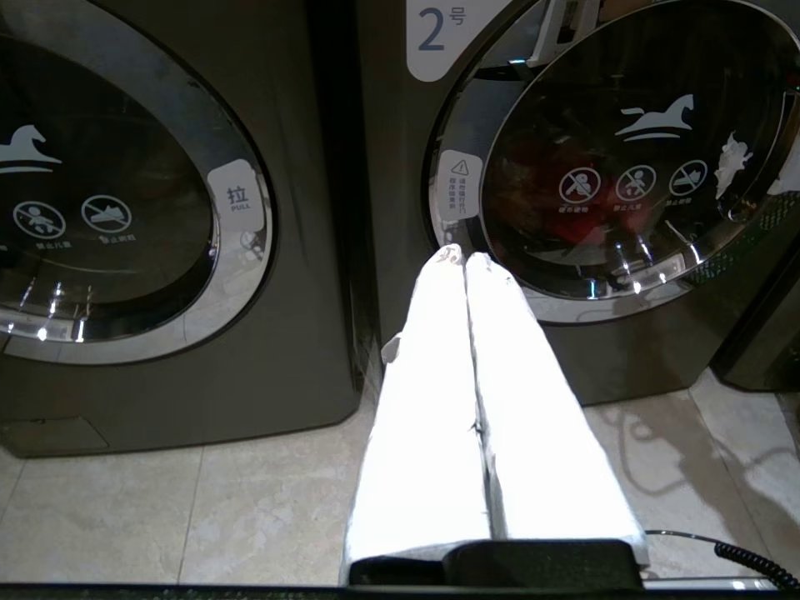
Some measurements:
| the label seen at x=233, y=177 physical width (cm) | 5.5 |
